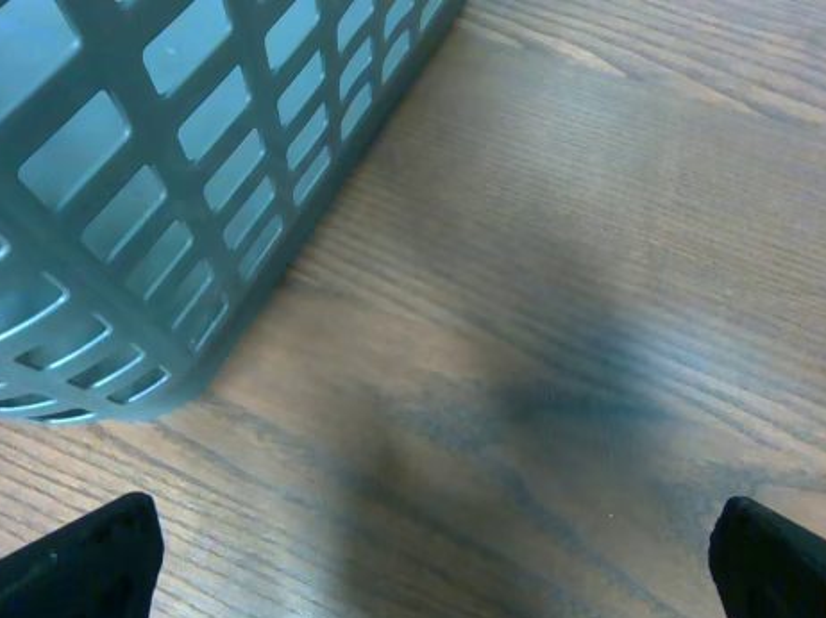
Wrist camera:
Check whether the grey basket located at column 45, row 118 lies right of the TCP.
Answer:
No
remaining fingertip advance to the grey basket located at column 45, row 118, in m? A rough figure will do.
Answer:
Close to 0.03 metres.
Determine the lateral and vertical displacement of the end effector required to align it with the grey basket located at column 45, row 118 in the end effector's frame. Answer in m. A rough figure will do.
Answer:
Move 0.07 metres left and 0.06 metres up.
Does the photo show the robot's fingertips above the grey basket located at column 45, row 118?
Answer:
No.
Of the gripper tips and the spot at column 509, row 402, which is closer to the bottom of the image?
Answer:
The gripper tips are nearer the bottom of the image than the spot at column 509, row 402.
